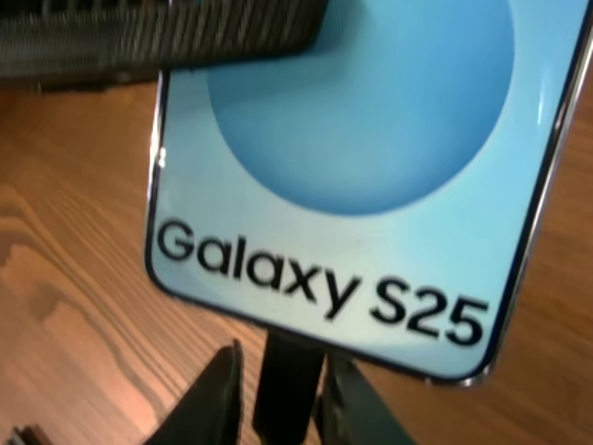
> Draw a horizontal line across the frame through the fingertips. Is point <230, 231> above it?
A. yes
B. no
A.
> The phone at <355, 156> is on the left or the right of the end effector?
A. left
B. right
B.
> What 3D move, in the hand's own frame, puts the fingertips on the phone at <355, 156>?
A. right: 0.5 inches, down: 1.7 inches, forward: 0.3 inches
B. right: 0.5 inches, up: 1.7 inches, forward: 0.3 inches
B.
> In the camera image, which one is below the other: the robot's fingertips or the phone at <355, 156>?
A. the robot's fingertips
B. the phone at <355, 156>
A.
